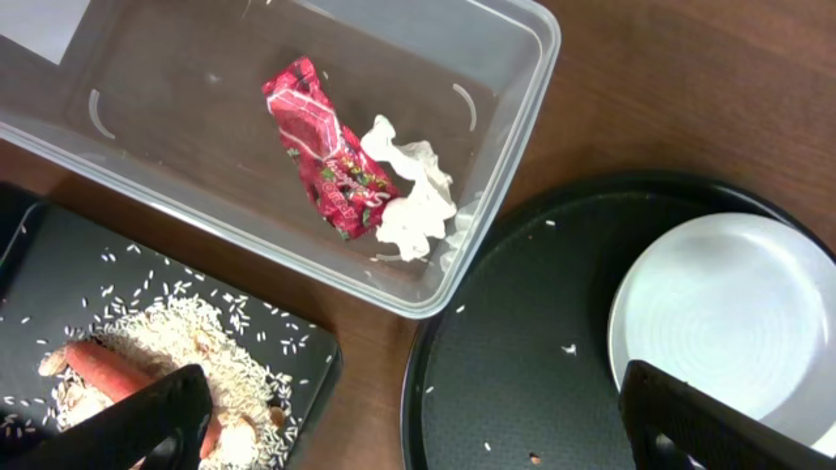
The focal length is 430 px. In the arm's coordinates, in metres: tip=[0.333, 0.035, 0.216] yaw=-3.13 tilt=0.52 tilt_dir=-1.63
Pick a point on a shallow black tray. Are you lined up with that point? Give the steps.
Shallow black tray: at (524, 397)
Spot straight below the gripper: (407, 316)
Offset right in the picture ~ 0.089 m
Offset up in the picture ~ -0.073 m
Picture right, in the arm's axes = (cos(yaw), sin(yaw)) = (cos(-3.13), sin(-3.13)) = (-1.000, -0.012)
Picture up, in the arm's axes = (-sin(yaw), cos(yaw)) = (0.012, -1.000)
Move = offset right * picture right + offset up * picture up = 0.089 * (-1.000, -0.012) + (-0.073) * (0.012, -1.000) = (-0.090, 0.072) m
Goal = tip + move = (0.333, 0.035) + (-0.090, 0.072) = (0.243, 0.107) m
Distance to move = sqrt((-0.090)**2 + 0.072**2) = 0.115 m
Lined up (within 0.02 m)? 0.115 >= 0.02, so no
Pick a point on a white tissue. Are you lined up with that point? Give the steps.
White tissue: at (416, 214)
Spot straight below the gripper: (407, 316)
Offset right in the picture ~ 0.006 m
Offset up in the picture ~ 0.061 m
Picture right, in the arm's axes = (cos(yaw), sin(yaw)) = (cos(-3.13), sin(-3.13)) = (-1.000, -0.012)
Picture up, in the arm's axes = (-sin(yaw), cos(yaw)) = (0.012, -1.000)
Move = offset right * picture right + offset up * picture up = 0.006 * (-1.000, -0.012) + 0.061 * (0.012, -1.000) = (-0.005, -0.061) m
Goal = tip + move = (0.333, 0.035) + (-0.005, -0.061) = (0.328, -0.026) m
Distance to move = sqrt((-0.005)**2 + (-0.061)**2) = 0.061 m
Lined up (within 0.02 m)? 0.061 >= 0.02, so no
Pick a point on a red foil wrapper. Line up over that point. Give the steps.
Red foil wrapper: at (349, 187)
Spot straight below the gripper: (407, 316)
Offset right in the picture ~ -0.043 m
Offset up in the picture ~ 0.083 m
Picture right, in the arm's axes = (cos(yaw), sin(yaw)) = (cos(-3.13), sin(-3.13)) = (-1.000, -0.012)
Picture up, in the arm's axes = (-sin(yaw), cos(yaw)) = (0.012, -1.000)
Move = offset right * picture right + offset up * picture up = -0.043 * (-1.000, -0.012) + 0.083 * (0.012, -1.000) = (0.044, -0.082) m
Goal = tip + move = (0.333, 0.035) + (0.044, -0.082) = (0.377, -0.047) m
Distance to move = sqrt(0.044**2 + (-0.082)**2) = 0.093 m
Lined up already (within 0.02 m)? 0.093 >= 0.02, so no
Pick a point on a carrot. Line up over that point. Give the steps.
Carrot: at (102, 367)
Spot straight below the gripper: (407, 316)
Offset right in the picture ~ -0.211 m
Offset up in the picture ~ -0.047 m
Picture right, in the arm's axes = (cos(yaw), sin(yaw)) = (cos(-3.13), sin(-3.13)) = (-1.000, -0.012)
Picture up, in the arm's axes = (-sin(yaw), cos(yaw)) = (0.012, -1.000)
Move = offset right * picture right + offset up * picture up = -0.211 * (-1.000, -0.012) + (-0.047) * (0.012, -1.000) = (0.210, 0.050) m
Goal = tip + move = (0.333, 0.035) + (0.210, 0.050) = (0.543, 0.085) m
Distance to move = sqrt(0.210**2 + 0.050**2) = 0.216 m
Lined up already (within 0.02 m)? 0.216 >= 0.02, so no
